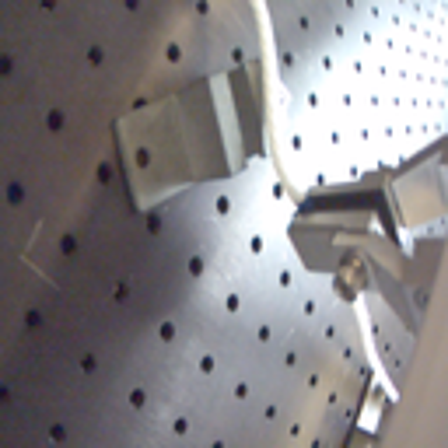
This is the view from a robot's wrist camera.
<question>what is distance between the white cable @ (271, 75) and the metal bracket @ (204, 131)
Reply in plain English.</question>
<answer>Estimated: 3.0 centimetres.</answer>
